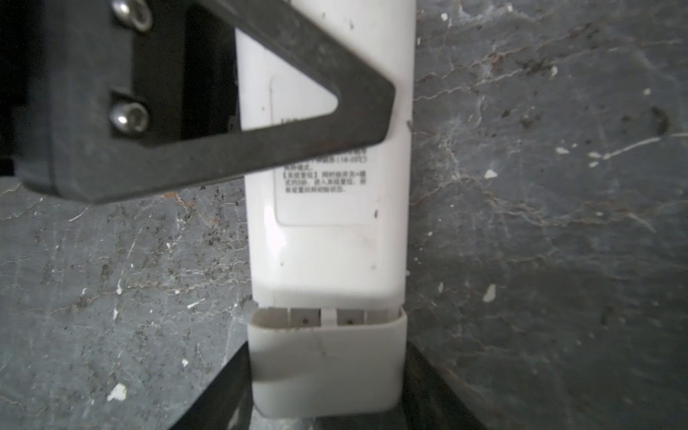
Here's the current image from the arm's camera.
camera range to the spot at pixel <275, 280>: 3.1 inches
proximity winner the spot at pixel <131, 88> vs the spot at pixel <242, 327>: the spot at pixel <131, 88>
d(the spot at pixel <242, 327>, the white remote control at <327, 242>): 2.8 inches
the white remote control at <327, 242> observed depth: 3.0 inches
greater camera distance (the spot at pixel <491, 224>, the spot at pixel <134, 162>): the spot at pixel <491, 224>
Distance (the spot at pixel <134, 162>, the spot at pixel <131, 88>): 0.6 inches
sensor-to-spot at pixel <608, 304> distance: 3.3 inches
